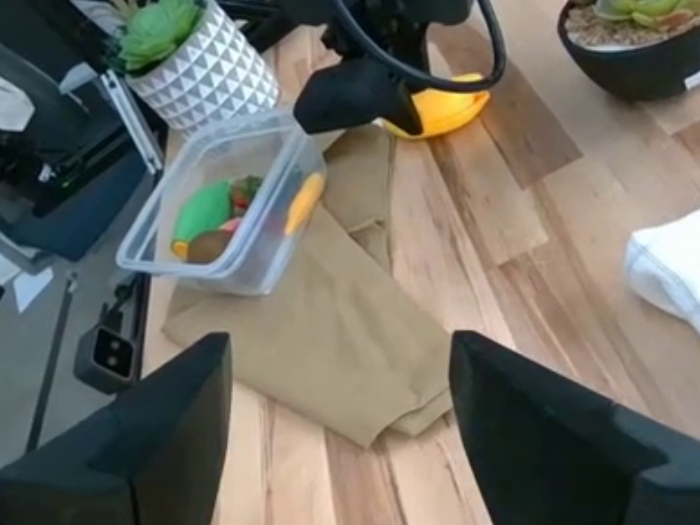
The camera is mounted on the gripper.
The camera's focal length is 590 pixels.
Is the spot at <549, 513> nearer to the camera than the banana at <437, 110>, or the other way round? the spot at <549, 513>
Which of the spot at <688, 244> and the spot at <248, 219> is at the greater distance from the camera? the spot at <248, 219>
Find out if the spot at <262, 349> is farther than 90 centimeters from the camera no
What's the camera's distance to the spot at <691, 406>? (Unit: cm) about 28.3 centimeters
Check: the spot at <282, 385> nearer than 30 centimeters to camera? no
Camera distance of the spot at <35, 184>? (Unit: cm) about 85.5 centimeters
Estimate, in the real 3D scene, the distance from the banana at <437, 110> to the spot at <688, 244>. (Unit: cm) about 23.2 centimeters
